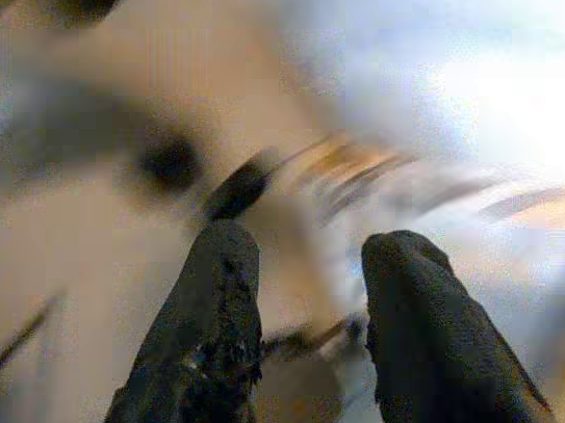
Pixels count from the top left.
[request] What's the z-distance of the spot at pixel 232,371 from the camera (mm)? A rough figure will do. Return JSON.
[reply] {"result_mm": 63}
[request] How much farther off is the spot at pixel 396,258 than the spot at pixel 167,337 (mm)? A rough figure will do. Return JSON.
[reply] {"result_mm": 20}
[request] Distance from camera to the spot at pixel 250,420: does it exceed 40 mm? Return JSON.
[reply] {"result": true}
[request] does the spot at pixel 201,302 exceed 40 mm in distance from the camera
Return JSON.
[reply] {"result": true}
